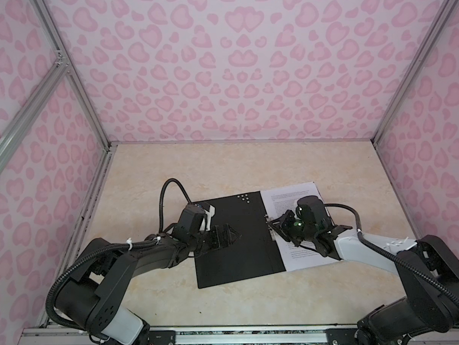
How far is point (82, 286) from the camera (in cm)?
46.1
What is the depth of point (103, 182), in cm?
112.3
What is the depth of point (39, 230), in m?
0.850
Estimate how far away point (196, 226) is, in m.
0.750
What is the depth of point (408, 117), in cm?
107.2
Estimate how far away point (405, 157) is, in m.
1.102
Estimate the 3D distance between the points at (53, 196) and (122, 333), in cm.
54.3
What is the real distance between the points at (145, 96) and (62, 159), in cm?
37.2
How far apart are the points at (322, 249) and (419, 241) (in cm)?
22.5
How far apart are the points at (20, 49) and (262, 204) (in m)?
0.874
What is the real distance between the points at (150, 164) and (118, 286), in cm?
74.8
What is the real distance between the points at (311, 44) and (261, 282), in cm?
78.6
